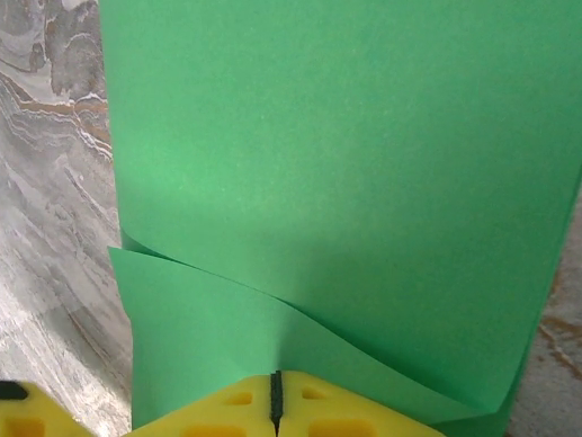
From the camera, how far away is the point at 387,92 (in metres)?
0.065

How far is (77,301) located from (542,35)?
14.8 cm

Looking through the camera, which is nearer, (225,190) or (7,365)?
(225,190)

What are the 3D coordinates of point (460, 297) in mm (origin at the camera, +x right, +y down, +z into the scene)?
(25, 12, 66)

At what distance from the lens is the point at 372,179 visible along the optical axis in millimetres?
69

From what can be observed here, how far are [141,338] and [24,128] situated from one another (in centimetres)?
7.7

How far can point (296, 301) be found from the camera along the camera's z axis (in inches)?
3.37

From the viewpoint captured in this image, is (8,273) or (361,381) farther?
(8,273)

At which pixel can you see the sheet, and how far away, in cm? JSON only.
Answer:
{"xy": [361, 162], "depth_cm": 7.0}

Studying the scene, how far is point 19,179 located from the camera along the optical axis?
149 millimetres

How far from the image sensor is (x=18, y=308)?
7.29 inches

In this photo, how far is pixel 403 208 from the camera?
6.8cm

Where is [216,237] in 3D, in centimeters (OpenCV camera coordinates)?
(-1.6, 0.4, 9.4)

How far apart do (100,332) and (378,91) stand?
0.122 m

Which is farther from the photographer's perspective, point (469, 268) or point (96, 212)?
point (96, 212)

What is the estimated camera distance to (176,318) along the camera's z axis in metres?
0.111

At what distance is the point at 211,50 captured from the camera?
8.1 cm
